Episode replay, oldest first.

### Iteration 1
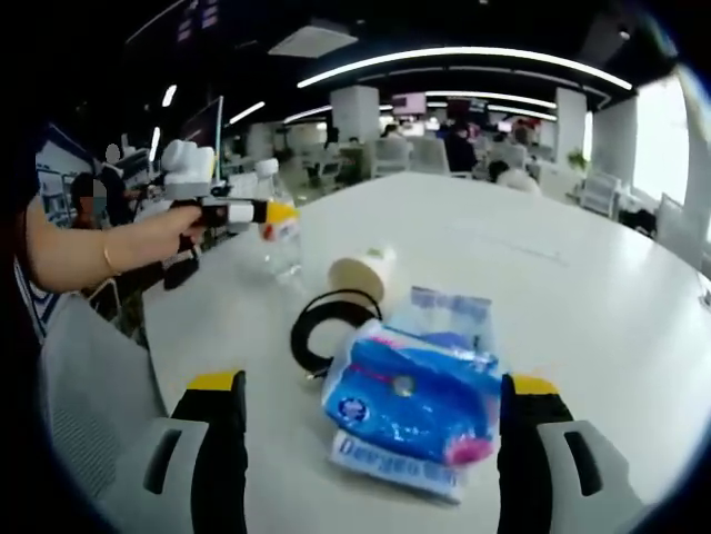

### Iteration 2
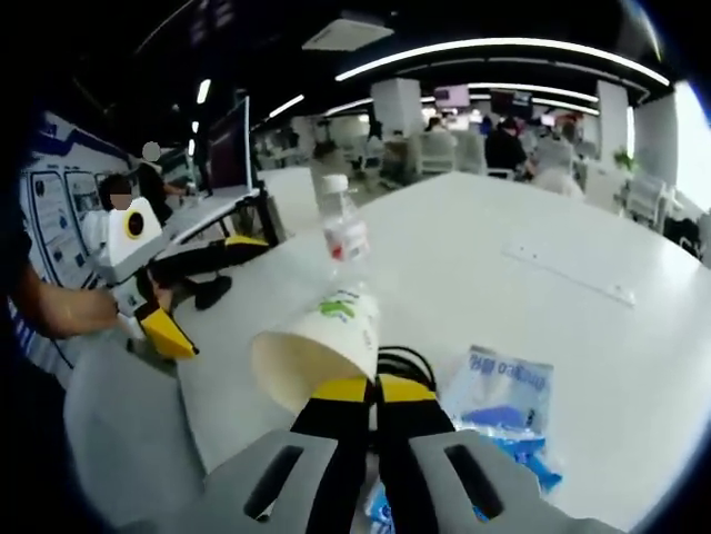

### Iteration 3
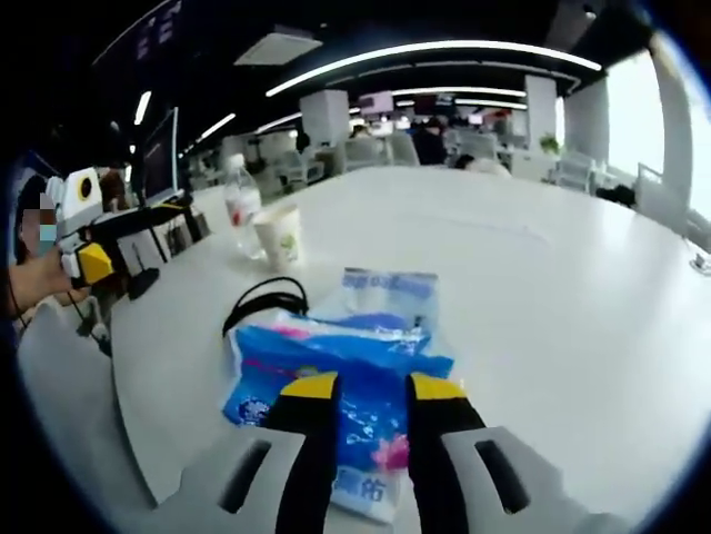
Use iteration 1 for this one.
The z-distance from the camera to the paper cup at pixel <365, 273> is 27 centimetres.
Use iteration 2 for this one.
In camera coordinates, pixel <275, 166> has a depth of 516 centimetres.

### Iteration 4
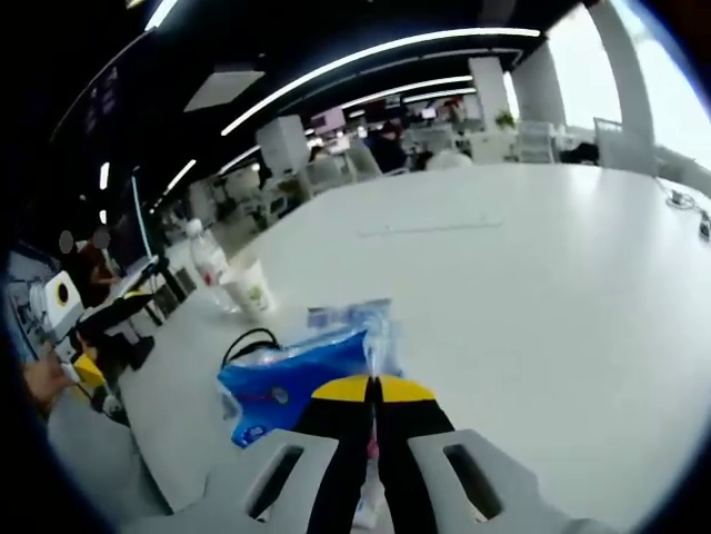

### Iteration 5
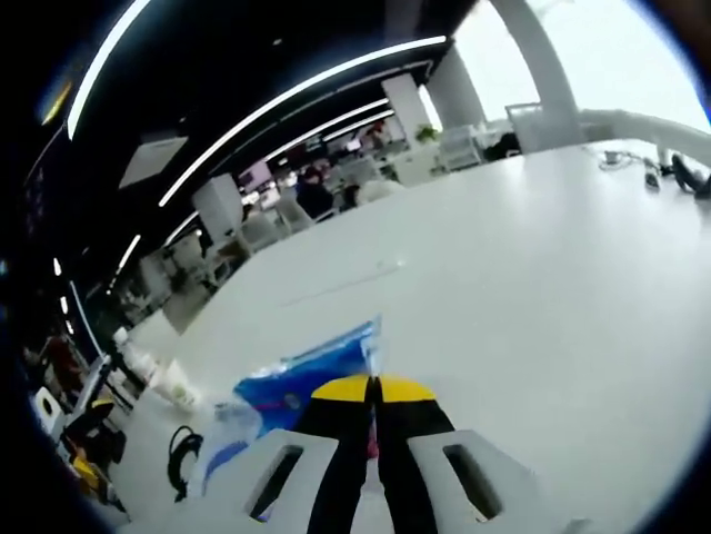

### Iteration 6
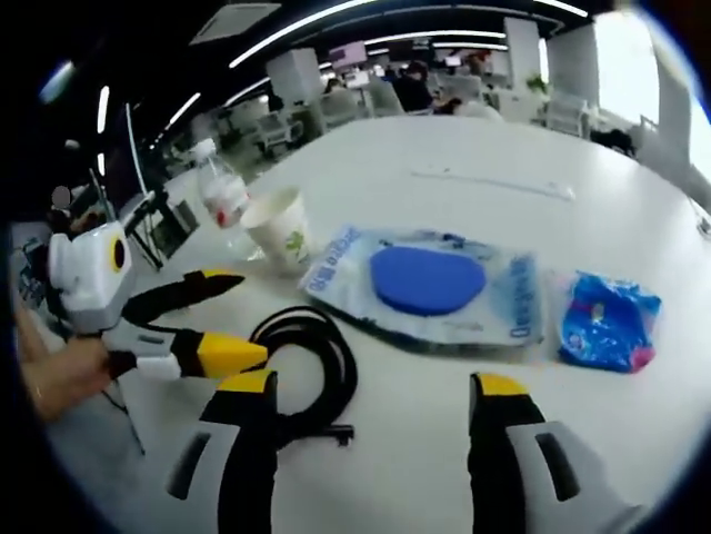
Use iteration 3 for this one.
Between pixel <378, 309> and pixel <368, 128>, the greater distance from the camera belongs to pixel <368, 128>.
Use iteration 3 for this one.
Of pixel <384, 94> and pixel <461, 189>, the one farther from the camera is pixel <384, 94>.
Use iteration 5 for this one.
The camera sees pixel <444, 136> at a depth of 257 centimetres.
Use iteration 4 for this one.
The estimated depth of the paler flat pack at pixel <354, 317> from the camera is 24 centimetres.
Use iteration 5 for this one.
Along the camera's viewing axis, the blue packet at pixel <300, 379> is 14 centimetres out.
